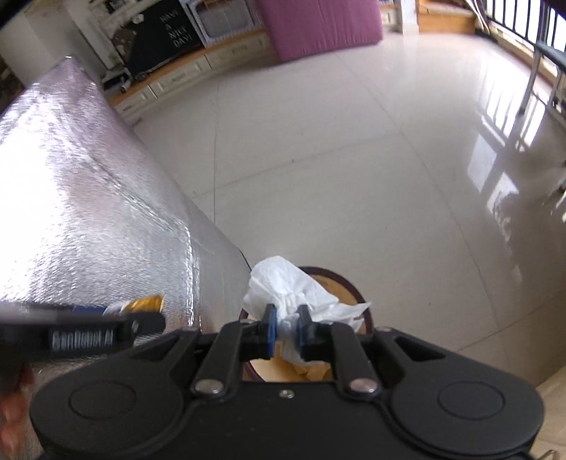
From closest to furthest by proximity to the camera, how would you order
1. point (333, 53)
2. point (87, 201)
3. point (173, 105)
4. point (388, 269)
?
point (87, 201) → point (388, 269) → point (333, 53) → point (173, 105)

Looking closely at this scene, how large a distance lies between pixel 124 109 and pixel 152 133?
555mm

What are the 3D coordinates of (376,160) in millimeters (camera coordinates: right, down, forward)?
(316, -310, 887)

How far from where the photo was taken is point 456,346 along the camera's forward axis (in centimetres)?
56.5

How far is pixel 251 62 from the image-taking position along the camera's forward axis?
154.9cm

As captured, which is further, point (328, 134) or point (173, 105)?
point (173, 105)

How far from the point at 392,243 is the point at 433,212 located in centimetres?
18.4

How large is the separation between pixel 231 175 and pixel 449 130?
0.941 metres

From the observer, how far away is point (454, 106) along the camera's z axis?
0.921 m

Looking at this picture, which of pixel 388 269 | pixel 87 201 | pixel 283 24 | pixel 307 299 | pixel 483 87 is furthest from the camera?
pixel 283 24

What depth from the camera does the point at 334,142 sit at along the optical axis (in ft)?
3.208

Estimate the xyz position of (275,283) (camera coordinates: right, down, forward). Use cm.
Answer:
(-0.8, 2.1, 14.7)

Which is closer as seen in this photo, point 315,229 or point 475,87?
point 315,229

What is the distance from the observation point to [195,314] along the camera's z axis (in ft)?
1.341

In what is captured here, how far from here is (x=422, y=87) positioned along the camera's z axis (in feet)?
3.362

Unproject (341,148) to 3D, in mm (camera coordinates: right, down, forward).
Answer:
(203, -378, 954)

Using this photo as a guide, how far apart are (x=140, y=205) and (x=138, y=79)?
1912mm

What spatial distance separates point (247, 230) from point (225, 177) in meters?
0.299

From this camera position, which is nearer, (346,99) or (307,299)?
(307,299)

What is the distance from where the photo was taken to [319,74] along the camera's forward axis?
1.253 m

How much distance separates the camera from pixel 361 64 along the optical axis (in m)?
1.224

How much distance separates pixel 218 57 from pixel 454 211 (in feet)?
5.772

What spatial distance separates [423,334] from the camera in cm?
60.8
